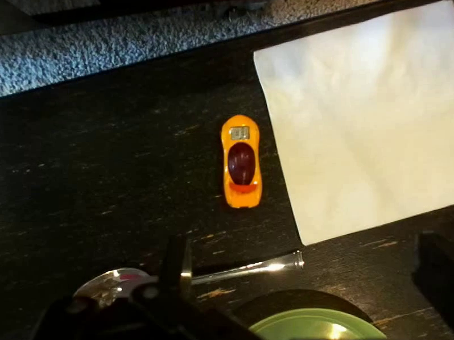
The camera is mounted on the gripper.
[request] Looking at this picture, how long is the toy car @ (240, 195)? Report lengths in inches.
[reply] Roughly 2.9in at its longest.
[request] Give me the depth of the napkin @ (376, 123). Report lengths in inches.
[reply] About 13.5in.
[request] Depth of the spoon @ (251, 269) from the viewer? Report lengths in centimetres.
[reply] Looks like 35.8cm.
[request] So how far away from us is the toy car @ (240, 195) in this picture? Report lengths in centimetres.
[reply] 33.2cm from the camera.
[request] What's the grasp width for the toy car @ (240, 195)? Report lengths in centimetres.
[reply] 2.9cm
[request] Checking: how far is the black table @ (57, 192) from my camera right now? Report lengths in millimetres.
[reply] The camera is 346mm from the black table @ (57, 192).
